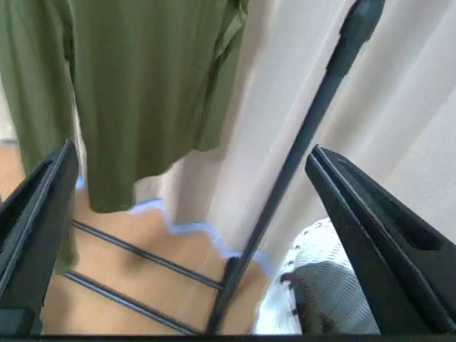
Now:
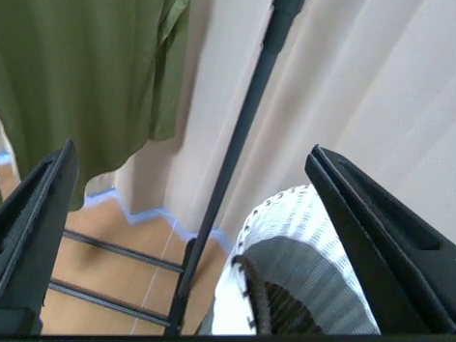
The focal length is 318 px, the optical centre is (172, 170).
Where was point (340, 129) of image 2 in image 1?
[398, 157]
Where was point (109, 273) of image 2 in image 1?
[148, 282]
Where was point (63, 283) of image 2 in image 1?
[104, 287]
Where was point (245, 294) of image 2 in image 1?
[295, 312]
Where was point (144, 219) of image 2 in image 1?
[185, 233]
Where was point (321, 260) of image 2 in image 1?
hidden
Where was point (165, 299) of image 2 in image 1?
[202, 314]
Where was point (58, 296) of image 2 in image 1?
[99, 298]
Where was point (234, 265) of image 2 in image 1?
[282, 282]
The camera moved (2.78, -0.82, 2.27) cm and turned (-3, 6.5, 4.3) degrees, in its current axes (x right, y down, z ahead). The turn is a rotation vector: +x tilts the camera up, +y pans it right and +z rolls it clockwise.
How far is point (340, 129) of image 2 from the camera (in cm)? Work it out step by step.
In image 1: (398, 157)
Lens distortion: small
Without the rotation = (398, 157) rotated by (3, -6.5, -4.3) degrees = (346, 127)
Disparity in x = 346 − 340 = 6 px, too small to triangulate
Estimated depth ≈ 67.2 cm
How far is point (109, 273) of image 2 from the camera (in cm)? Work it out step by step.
In image 1: (148, 282)
Lens distortion: small
Without the rotation = (148, 282) rotated by (3, -6.5, -4.3) degrees = (120, 268)
Disparity in x = 120 − 109 = 11 px
Pixels from centre = 120 − 172 = -52 px
Depth = (focal length × move right − pixels from centre × move ahead) ÷ disparity = (318 × 2.78 − (-52) × 2.27) ÷ 11 = (884.04 − (-118.04)) ÷ 11 = 1002.08 ÷ 11 = 91.1 cm
